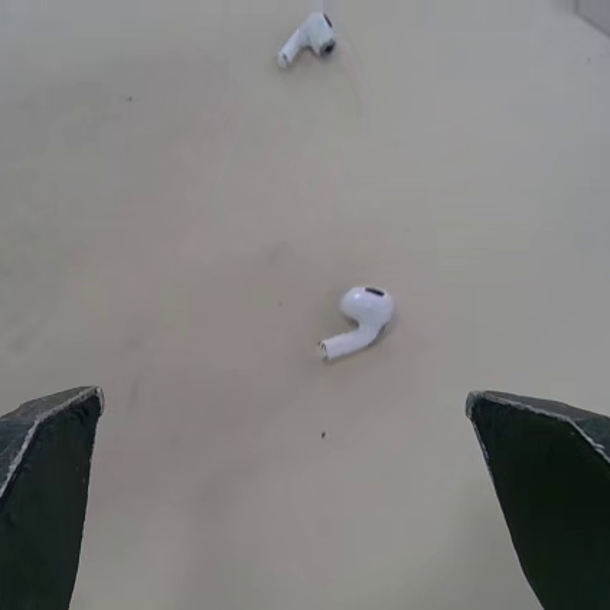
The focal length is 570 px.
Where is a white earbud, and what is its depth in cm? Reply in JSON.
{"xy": [369, 306], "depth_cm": 17.7}
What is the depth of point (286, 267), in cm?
18.5
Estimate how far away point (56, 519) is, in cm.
7.8
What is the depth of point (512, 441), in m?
0.09
